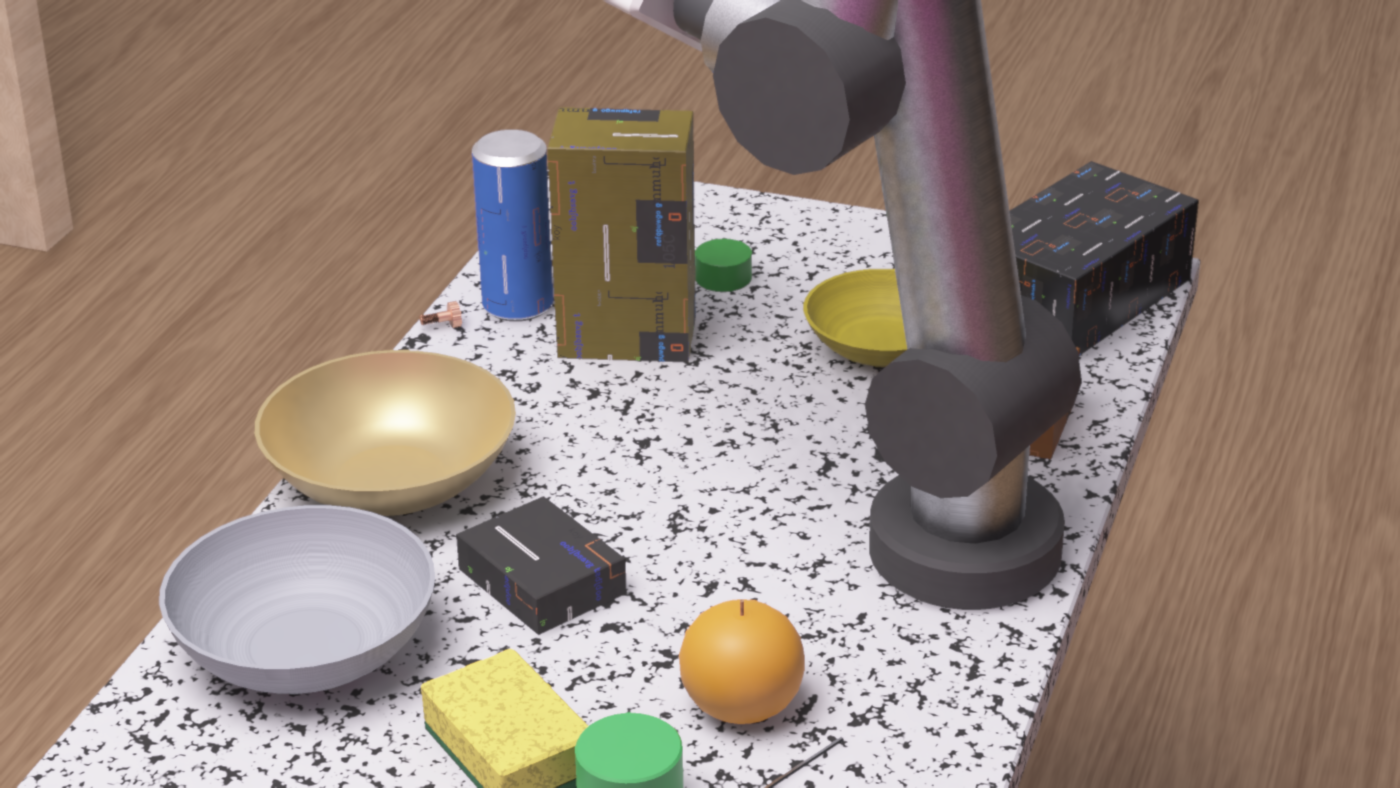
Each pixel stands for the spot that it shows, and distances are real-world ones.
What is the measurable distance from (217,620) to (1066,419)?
0.590m

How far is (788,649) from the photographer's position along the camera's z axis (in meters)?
1.440

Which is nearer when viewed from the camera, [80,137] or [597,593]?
[597,593]

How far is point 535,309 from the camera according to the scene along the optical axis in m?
1.852

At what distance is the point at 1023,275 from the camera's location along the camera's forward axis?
1.795 m

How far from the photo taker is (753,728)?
4.806 feet

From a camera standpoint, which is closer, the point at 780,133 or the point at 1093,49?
the point at 780,133

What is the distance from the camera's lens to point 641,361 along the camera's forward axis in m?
1.809

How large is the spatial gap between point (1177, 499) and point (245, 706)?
5.163 feet

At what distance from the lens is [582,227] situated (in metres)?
1.753

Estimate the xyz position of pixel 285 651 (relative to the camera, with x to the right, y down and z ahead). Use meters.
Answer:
(-0.249, 0.155, 1.523)

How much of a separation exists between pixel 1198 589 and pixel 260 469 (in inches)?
41.89

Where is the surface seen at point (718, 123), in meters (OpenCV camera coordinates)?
(0.027, -0.390, 3.651)

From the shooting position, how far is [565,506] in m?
1.656

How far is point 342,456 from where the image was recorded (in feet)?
5.578

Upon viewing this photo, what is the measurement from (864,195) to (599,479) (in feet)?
6.005

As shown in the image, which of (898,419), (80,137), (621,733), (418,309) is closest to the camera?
(621,733)

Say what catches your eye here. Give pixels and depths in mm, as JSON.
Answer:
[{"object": "can", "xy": [513, 225], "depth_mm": 1810}, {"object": "box", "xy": [1102, 249], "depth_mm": 1799}]
